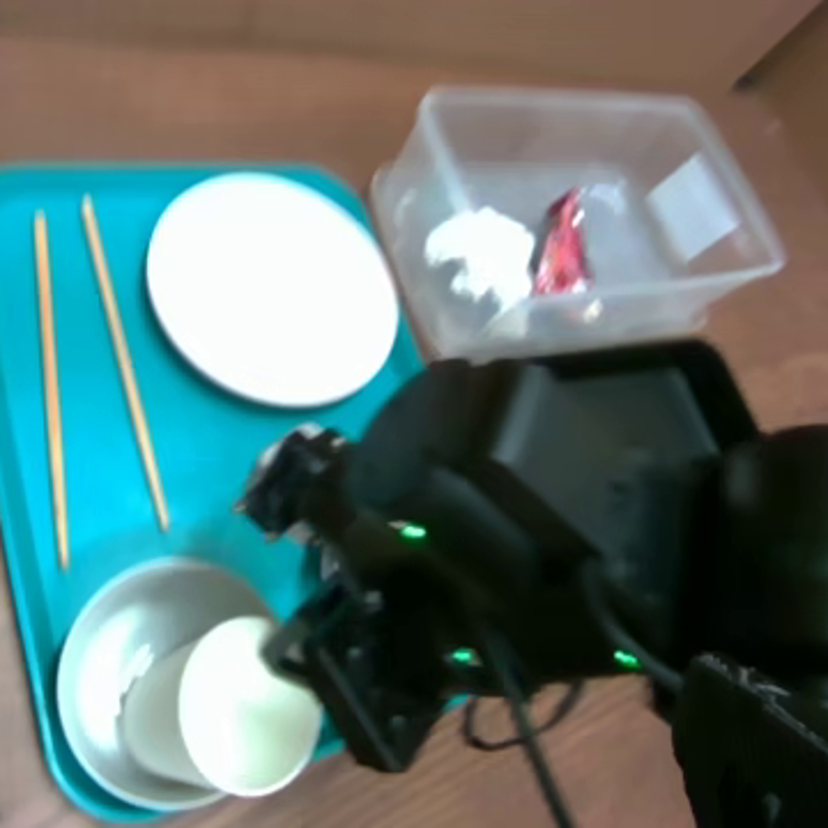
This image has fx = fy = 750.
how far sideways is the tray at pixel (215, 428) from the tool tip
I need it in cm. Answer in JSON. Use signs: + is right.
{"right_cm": -7.0}
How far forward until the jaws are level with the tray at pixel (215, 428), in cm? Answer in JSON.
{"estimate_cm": 36.8}
